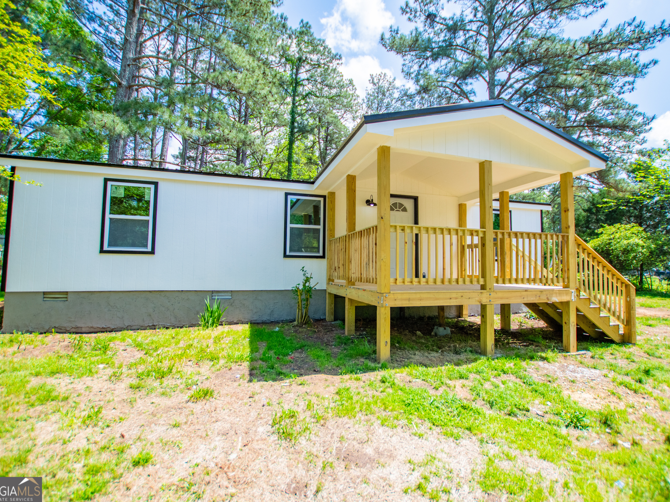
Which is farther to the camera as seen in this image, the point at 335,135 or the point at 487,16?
the point at 335,135

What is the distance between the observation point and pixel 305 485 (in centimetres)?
212

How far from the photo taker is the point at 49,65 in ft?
25.6

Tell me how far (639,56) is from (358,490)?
1615 cm

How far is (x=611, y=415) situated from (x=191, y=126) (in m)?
14.4

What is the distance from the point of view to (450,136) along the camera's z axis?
5.09m

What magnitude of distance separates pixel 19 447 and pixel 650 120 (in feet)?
61.1

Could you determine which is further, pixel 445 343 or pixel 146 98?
pixel 146 98

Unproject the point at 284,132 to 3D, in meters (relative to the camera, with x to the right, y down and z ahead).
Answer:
(-2.63, -6.29, 17.69)

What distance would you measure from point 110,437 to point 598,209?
21.1m

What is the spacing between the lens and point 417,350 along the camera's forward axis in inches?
205

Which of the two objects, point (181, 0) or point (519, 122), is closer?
point (519, 122)

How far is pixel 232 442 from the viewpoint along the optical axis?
2.59 metres

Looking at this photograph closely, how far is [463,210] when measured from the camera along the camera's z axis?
8.41 meters

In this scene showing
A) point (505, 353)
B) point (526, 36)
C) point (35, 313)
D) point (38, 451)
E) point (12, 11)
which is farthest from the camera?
point (526, 36)

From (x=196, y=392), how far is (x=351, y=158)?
401cm

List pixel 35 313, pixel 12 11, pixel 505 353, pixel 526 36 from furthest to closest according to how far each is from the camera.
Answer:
pixel 526 36
pixel 12 11
pixel 35 313
pixel 505 353

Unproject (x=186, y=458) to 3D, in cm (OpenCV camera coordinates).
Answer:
(-105, 148, 238)

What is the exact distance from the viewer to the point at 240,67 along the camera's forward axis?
11475 mm

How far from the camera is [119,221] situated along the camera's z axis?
642 centimetres

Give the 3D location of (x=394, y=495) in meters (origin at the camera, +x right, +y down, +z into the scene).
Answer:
(0.37, 1.50, 2.03)

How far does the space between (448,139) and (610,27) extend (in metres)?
11.8

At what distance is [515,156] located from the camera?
5482 mm
